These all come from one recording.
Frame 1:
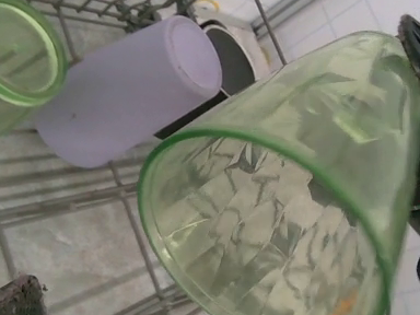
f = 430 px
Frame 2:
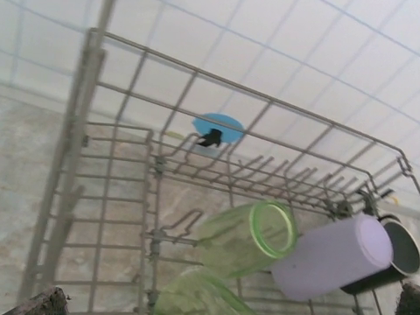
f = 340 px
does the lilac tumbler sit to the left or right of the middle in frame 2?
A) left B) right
B)
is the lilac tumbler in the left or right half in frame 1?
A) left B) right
A)
